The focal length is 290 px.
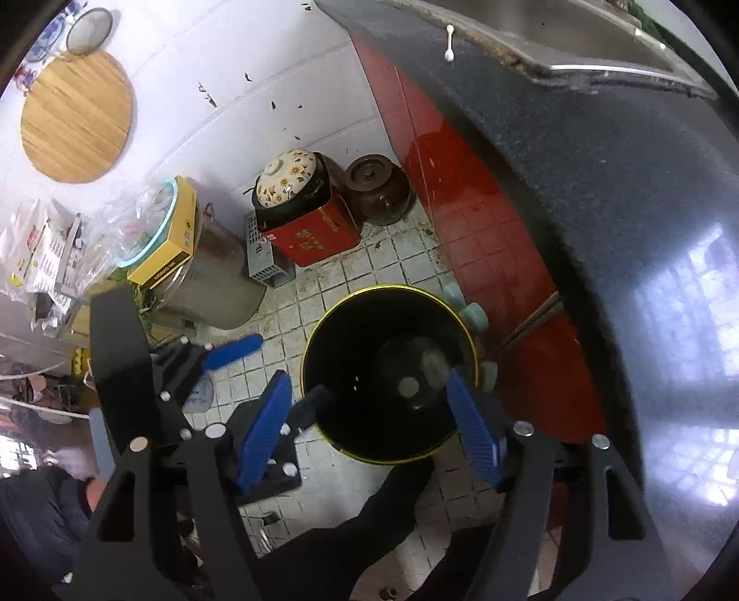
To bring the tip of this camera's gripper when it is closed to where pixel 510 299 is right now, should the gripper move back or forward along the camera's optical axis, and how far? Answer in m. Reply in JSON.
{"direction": "forward", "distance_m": 0.176}

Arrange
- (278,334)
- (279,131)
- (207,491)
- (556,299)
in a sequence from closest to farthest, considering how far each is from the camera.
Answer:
(207,491), (556,299), (279,131), (278,334)

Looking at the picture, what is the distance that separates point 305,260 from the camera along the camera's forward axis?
3.279 feet

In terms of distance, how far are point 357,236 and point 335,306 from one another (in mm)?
618

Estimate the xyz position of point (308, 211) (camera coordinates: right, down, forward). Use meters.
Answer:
(-0.183, -0.264, 0.774)

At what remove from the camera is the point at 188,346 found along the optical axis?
197mm

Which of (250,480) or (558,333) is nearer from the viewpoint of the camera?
(250,480)

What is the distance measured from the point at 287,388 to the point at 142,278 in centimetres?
87.4

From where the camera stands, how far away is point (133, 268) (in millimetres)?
618

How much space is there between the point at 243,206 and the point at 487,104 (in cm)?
108.6

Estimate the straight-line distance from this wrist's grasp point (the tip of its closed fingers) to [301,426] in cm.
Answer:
6.6

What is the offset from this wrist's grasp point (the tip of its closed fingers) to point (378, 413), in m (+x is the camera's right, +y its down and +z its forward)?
(0.013, 0.180, 0.405)

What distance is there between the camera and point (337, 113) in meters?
0.75

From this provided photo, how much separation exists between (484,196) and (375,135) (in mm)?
791

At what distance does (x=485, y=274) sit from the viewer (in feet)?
1.28

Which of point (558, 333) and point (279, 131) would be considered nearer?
point (558, 333)

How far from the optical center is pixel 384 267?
0.96m

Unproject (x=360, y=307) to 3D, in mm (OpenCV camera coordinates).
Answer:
(-17, 6, 434)

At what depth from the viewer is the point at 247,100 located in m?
0.61

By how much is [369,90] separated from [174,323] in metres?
1.17

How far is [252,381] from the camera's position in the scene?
0.98 meters

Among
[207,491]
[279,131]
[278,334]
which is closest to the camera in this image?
[207,491]

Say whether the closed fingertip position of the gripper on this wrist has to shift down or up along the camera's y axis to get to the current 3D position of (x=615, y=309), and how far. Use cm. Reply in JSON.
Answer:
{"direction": "up", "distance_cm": 3.4}

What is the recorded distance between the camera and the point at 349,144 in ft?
2.89

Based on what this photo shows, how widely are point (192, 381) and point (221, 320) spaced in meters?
0.92

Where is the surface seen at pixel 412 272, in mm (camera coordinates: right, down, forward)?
(133, -104, 929)

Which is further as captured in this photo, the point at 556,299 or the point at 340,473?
the point at 340,473
